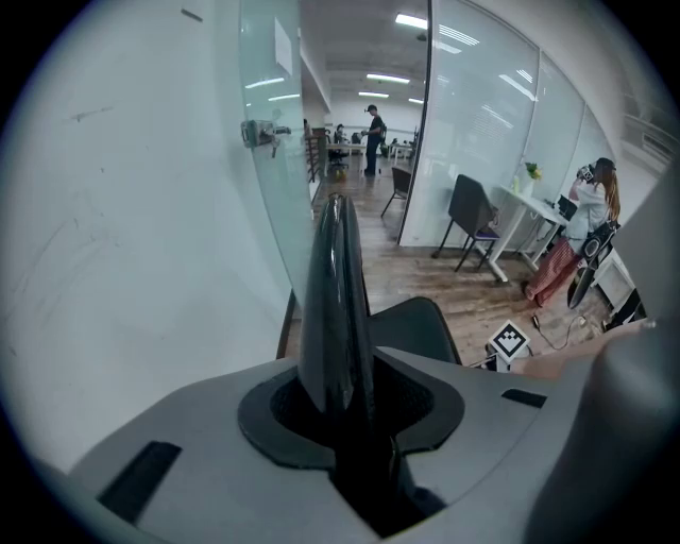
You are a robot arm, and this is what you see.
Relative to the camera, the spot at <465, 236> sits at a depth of 155.1 centimeters.
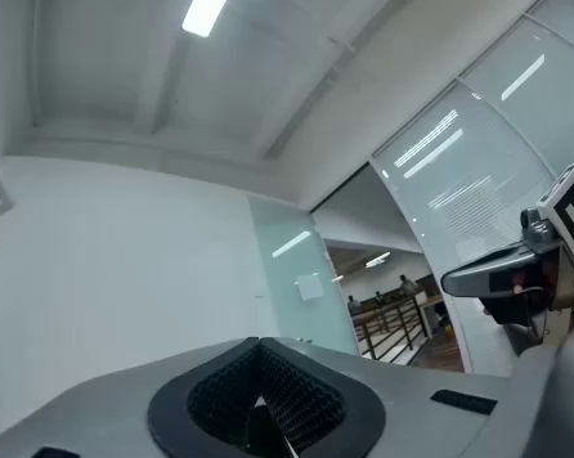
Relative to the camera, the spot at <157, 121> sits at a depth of 176.2 centimeters.
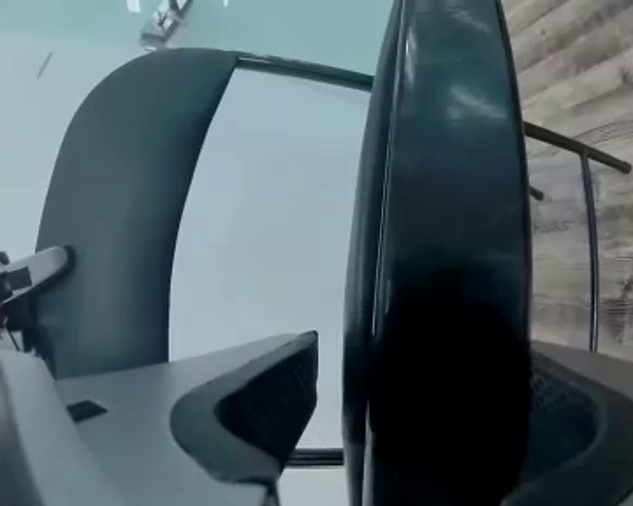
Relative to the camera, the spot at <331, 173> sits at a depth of 72.0 centimeters.
